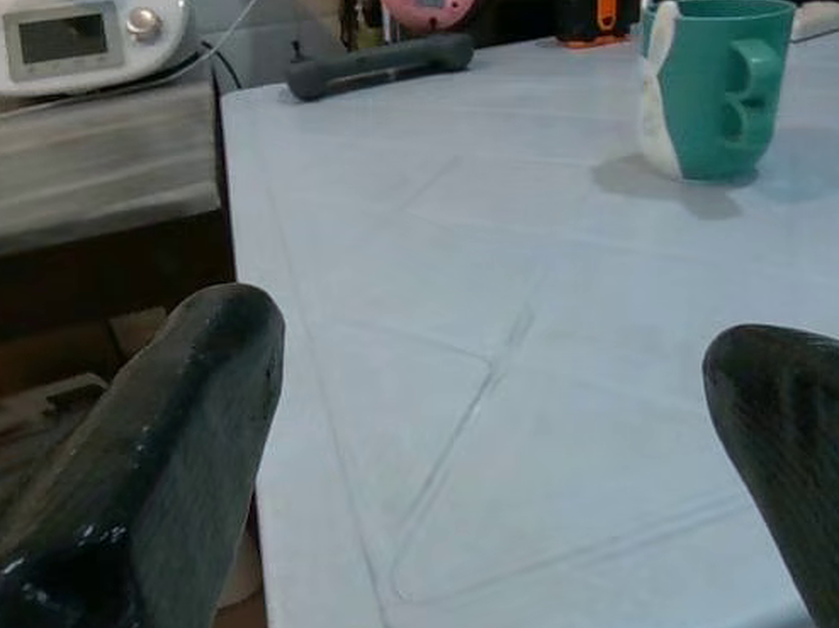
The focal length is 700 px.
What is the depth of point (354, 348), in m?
0.299
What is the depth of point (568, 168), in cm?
45.9
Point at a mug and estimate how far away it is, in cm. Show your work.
Location: (712, 50)
Edges: (643, 87), (779, 89)
Span in the image = sqrt((779 - 643)^2 + (89 - 87)^2) = 136 px
Real span ≈ 7.5 cm
Depth = focal length * real span / span in the image = 700 * 7.5 / 136 = 38.6 cm
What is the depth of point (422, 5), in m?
0.767
